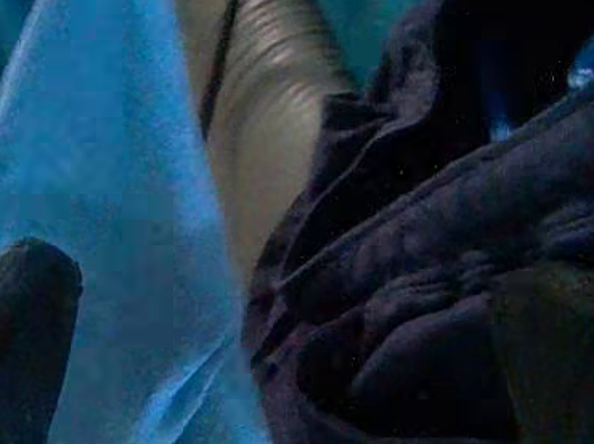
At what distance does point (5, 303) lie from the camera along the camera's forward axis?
7.3 centimetres

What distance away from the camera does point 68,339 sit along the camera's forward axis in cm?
9.6

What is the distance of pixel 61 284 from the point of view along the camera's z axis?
90 millimetres

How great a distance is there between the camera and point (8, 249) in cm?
8.8

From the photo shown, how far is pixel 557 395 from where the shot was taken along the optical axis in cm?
8.9
